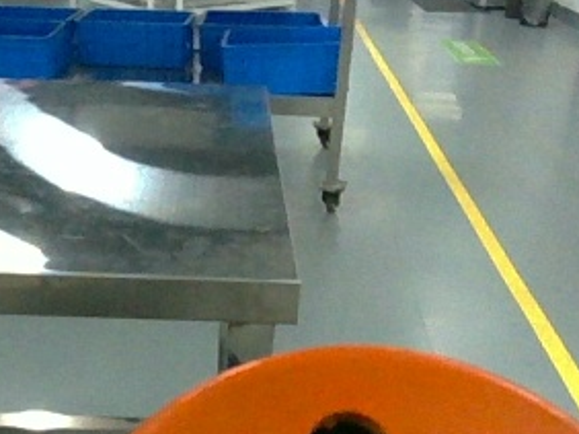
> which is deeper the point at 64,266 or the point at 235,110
The point at 235,110.
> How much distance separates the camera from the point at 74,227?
The camera is 28.1 inches from the point at 74,227.
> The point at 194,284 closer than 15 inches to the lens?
no
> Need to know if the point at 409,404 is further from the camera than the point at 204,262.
no
